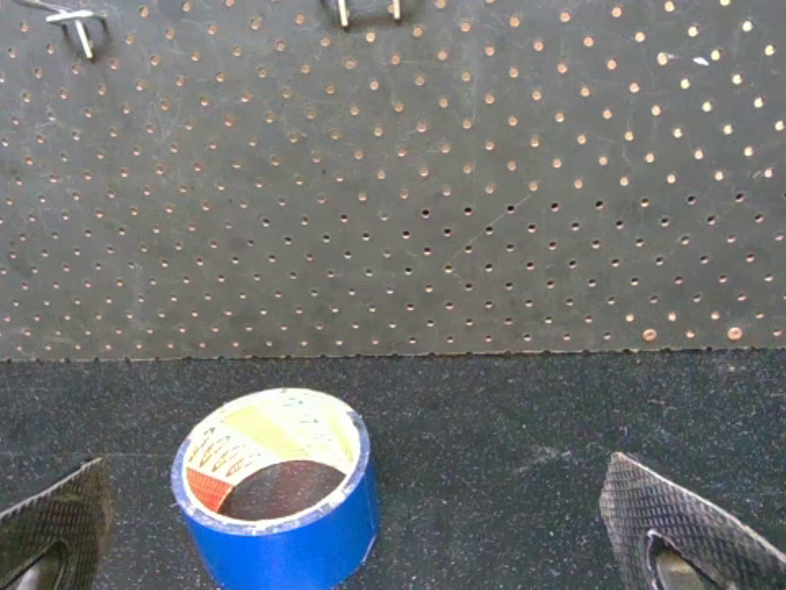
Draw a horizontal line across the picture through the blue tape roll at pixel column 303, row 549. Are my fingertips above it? Yes.
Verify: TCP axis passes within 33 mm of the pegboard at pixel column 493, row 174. No.
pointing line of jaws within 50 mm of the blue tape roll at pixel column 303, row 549 No.
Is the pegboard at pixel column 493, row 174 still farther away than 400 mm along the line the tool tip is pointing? No.
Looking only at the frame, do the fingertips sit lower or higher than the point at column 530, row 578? Higher.
